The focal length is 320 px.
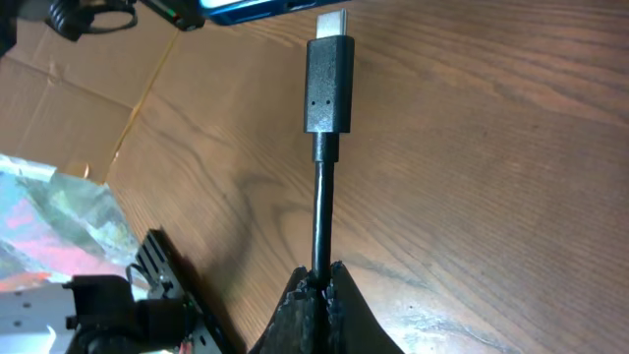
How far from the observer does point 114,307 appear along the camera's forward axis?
33.2cm

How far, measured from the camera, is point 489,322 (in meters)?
0.245

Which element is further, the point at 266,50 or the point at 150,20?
the point at 150,20

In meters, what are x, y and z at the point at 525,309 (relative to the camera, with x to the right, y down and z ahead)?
(0.158, 0.099, 0.234)

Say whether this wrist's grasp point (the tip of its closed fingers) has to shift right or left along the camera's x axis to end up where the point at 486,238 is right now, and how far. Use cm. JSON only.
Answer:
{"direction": "right", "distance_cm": 14.5}

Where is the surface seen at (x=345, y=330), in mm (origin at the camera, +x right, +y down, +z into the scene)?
(7, 32, 65)

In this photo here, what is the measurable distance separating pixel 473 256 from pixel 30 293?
0.400m

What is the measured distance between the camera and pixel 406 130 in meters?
0.334

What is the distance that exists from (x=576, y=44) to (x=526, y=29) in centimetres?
4.4

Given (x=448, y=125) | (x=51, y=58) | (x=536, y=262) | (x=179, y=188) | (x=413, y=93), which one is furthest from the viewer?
(x=51, y=58)

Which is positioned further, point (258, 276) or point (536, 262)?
point (258, 276)

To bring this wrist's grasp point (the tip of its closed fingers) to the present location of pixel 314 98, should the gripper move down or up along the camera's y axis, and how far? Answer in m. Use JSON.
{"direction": "up", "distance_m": 0.055}

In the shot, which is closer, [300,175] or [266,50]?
[300,175]

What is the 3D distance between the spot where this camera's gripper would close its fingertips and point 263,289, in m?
0.320

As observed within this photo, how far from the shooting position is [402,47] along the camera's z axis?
1.203 ft

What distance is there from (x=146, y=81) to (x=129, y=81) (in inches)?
1.56

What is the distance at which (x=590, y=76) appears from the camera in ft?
0.820

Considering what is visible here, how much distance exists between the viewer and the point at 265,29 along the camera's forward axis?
55.2cm

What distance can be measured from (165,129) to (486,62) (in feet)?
2.003

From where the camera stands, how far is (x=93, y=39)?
0.716m

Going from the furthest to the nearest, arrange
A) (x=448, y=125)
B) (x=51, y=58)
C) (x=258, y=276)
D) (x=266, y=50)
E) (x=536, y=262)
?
(x=51, y=58)
(x=266, y=50)
(x=258, y=276)
(x=448, y=125)
(x=536, y=262)

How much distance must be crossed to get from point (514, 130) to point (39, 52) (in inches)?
34.78

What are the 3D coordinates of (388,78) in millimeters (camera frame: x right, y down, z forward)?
(89, -112, 367)

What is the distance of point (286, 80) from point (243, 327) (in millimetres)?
345

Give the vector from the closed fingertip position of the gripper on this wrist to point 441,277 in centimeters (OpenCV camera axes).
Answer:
(11.3, 5.3, 17.9)

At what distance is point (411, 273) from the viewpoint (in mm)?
291

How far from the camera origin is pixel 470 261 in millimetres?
265
